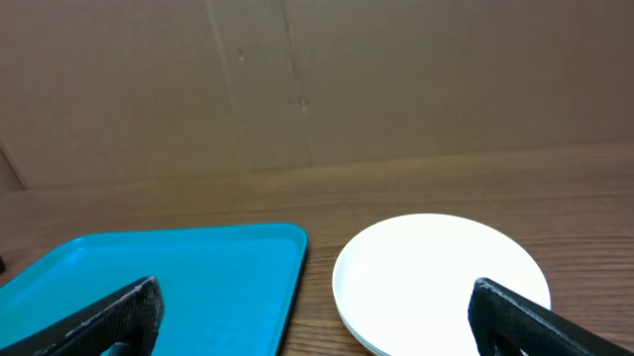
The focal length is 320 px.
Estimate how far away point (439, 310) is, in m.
0.292
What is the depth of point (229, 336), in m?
0.311
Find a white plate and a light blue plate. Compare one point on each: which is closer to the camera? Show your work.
White plate: at (410, 265), depth ≈ 34.5 cm
Light blue plate: at (225, 268), depth ≈ 40.7 cm
Comparison: 34.5 < 40.7
Closer to the camera: white plate
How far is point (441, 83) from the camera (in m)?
0.538
